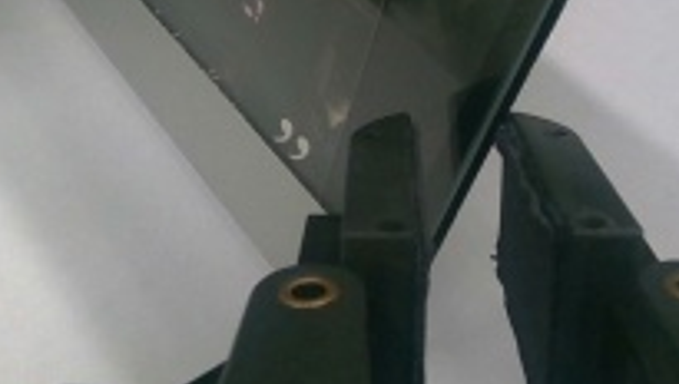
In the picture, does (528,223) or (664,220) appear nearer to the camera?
(528,223)

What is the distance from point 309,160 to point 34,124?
3.60 inches

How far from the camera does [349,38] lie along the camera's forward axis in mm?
98

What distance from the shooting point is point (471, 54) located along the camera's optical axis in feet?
0.270

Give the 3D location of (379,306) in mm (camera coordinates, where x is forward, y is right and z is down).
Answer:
(76, 4, 12)

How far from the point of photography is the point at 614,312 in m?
0.075

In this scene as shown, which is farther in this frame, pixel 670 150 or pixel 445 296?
pixel 670 150

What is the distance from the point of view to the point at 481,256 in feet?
0.546

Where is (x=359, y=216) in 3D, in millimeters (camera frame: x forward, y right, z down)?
(78, 2, 3)

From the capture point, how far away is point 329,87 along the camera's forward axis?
10.9 centimetres

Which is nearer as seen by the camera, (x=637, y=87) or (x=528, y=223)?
(x=528, y=223)

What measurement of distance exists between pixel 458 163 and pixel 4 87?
142 millimetres

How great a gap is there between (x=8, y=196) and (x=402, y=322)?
0.124m

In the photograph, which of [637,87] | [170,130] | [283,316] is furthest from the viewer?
[637,87]

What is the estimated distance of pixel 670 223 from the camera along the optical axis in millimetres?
174

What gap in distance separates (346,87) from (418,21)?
2.0cm

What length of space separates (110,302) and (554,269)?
0.108 metres

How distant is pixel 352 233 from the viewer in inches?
2.95

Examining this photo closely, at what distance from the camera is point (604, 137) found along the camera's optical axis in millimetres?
189

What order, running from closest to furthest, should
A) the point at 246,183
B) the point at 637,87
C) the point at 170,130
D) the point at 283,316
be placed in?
the point at 283,316 < the point at 246,183 < the point at 170,130 < the point at 637,87

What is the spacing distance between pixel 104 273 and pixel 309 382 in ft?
0.365

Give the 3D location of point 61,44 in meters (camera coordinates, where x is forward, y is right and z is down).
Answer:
(0.197, -0.075, -0.040)

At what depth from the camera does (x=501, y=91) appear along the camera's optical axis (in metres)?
0.081
